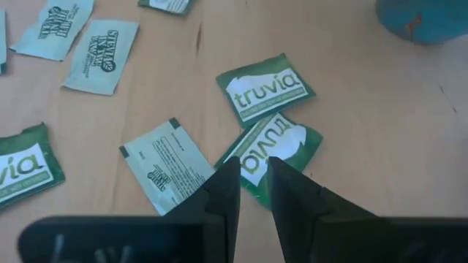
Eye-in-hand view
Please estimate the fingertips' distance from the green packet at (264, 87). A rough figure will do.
0.06 m

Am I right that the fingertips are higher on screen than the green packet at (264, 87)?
no

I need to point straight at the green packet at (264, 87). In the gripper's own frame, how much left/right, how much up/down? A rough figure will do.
right by 0.01 m and up by 0.03 m

